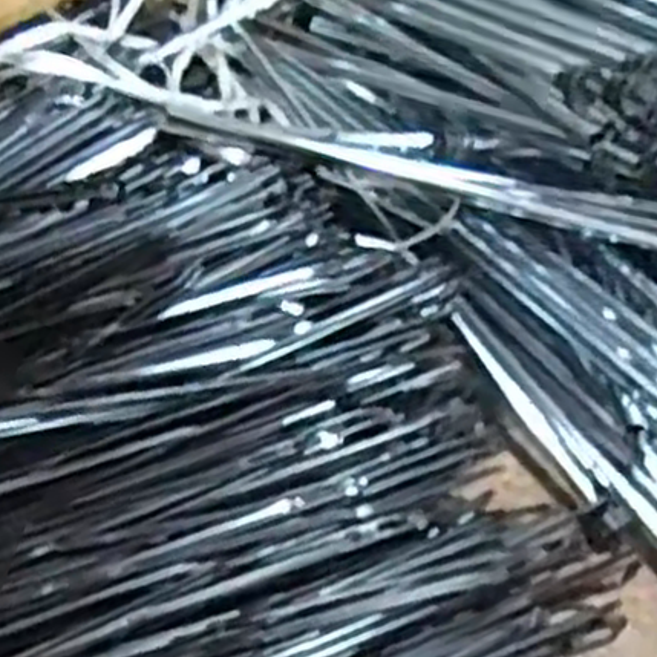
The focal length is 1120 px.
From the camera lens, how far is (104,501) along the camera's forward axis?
47.2 cm

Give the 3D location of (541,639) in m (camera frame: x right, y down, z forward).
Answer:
(0.091, 0.134, 0.500)

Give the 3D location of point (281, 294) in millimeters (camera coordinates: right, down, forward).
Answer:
(-23, -16, 528)

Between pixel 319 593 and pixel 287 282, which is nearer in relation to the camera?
pixel 319 593

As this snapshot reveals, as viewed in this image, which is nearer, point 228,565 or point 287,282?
point 228,565

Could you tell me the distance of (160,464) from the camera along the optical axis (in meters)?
0.482

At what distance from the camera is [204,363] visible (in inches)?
19.79

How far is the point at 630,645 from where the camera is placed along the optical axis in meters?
0.510

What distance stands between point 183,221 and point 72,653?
207 mm

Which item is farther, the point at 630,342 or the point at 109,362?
the point at 630,342

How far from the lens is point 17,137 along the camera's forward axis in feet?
1.883

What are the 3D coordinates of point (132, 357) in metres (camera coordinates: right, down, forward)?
(-0.088, 0.013, 0.499)

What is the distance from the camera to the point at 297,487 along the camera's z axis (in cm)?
48.8

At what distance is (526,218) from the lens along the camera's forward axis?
612mm

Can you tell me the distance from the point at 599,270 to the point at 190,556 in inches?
10.52

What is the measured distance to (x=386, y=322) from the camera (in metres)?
0.517

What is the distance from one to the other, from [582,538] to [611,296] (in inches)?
5.07

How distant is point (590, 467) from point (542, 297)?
0.300ft

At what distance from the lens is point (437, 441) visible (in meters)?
0.517

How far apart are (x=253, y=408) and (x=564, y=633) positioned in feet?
0.548

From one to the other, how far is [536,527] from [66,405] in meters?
0.216
